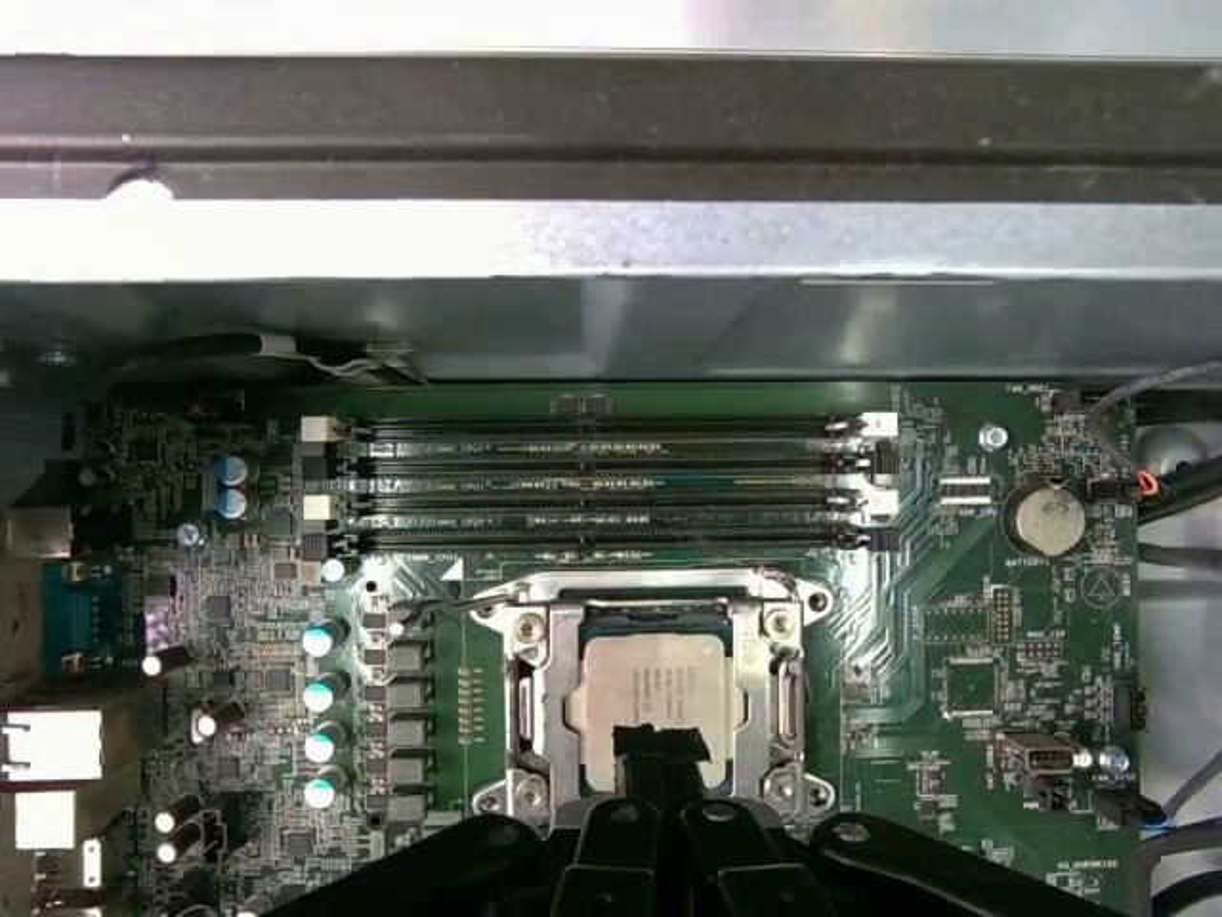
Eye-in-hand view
**Point to a coin battery, then give the depth in cm. Write "None" for anything that's not in the picture.**
<1047, 514>, 21.3 cm

**Find the green motherboard. Give the pixel, then the depth in cm. Write "None" for anything that's not in the picture.**
<955, 633>, 21.7 cm

